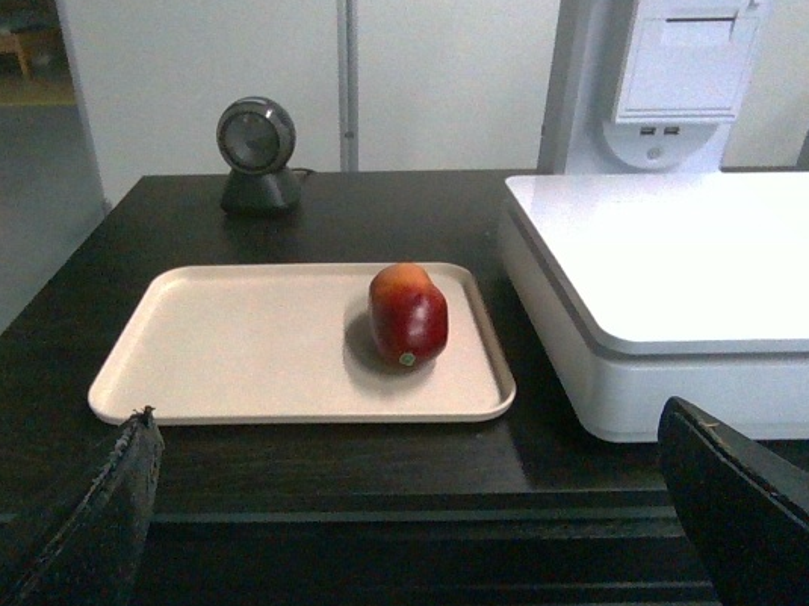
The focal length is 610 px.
> Is the mango small enough across to fit a 0.1 m opening?
[a] No [b] Yes
b
> Can you tell how far the mango is from the camera?
[a] 0.44 m [b] 0.98 m [c] 0.66 m [d] 1.46 m
a
